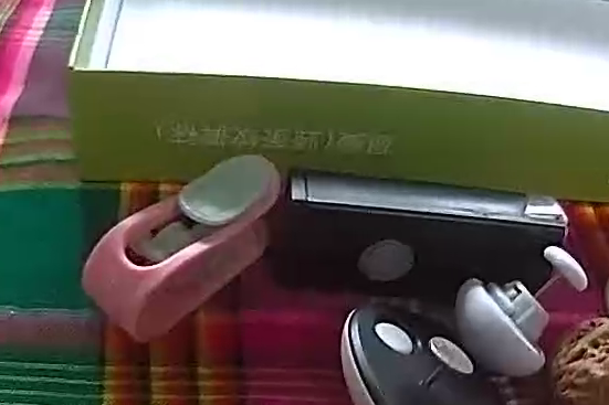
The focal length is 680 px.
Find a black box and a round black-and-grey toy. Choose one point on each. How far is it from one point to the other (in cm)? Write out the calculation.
Black box: pixel (415, 233), depth ≈ 15.1 cm
Round black-and-grey toy: pixel (431, 398), depth ≈ 12.6 cm
Gap in the image plane ≈ 3.2 cm
Depth gap = 15.1 − 12.6 = 2.5 cm
Straight-line distance = √(gap in the image plane² + depth gap²) = √(3.2² + 2.5²) = 4.1 cm
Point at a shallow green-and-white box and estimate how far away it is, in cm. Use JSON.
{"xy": [403, 145], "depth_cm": 17.2}
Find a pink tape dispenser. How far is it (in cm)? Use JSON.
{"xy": [177, 244], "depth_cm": 14.3}
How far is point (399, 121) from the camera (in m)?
0.166
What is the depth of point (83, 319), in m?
0.149
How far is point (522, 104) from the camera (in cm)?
16.5
